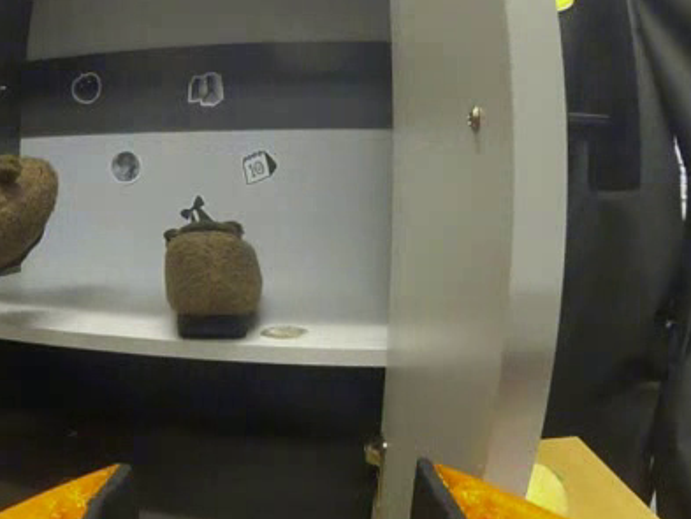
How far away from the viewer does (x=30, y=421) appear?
0.566 m

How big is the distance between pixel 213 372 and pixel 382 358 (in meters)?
0.337

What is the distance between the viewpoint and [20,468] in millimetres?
455

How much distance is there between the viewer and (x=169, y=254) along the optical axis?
1.396ft

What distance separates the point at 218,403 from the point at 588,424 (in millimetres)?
792

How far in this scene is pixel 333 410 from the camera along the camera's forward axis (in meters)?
0.653

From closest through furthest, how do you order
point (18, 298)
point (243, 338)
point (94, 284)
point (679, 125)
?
point (243, 338), point (18, 298), point (94, 284), point (679, 125)

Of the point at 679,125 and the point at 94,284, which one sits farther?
the point at 679,125

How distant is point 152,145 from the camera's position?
0.665 meters

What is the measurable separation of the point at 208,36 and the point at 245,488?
595 mm

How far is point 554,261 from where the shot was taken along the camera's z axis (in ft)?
0.428

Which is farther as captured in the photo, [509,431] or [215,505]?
[215,505]

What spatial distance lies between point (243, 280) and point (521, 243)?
323mm

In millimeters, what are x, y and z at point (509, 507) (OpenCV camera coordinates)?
(40, 67, 118)

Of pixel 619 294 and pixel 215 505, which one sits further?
pixel 619 294

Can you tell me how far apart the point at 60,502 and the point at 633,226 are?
1097mm

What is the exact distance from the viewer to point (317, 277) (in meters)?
0.686

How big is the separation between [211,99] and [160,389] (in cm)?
41.6

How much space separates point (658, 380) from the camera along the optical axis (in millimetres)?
992

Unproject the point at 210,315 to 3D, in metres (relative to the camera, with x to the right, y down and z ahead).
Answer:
(-0.104, 0.050, 0.423)

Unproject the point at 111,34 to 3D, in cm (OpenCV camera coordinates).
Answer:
(-30.4, -34.0, 64.5)

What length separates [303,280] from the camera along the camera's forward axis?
2.251ft

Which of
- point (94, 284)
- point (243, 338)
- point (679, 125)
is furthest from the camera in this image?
point (679, 125)
